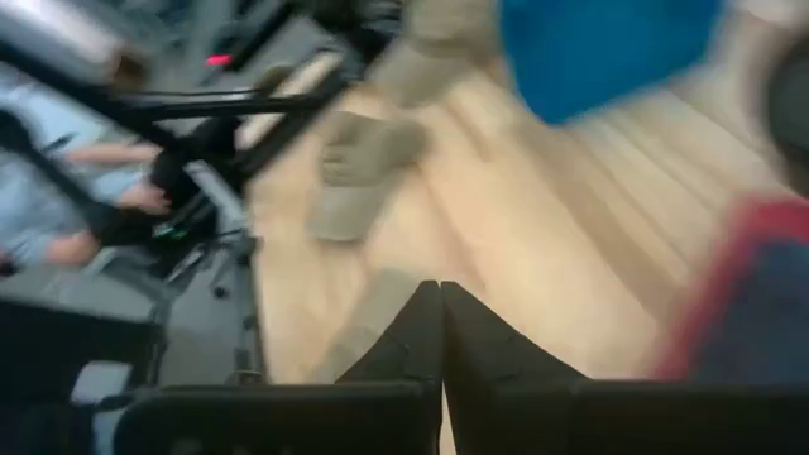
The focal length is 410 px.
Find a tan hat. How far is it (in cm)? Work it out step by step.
Location: (360, 164)
Edges: (315, 235), (392, 122)
Size in the image = sqrt((392 - 315)^2 + (235 - 122)^2) = 137 px
Actual size ≈ 18.4 cm
Distance from the camera = focal length * actual size / size in the image = 410 * 18.4 / 137 = 55.1 cm
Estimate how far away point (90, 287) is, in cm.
237.7
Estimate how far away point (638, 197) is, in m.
0.376
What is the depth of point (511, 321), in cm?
40.2
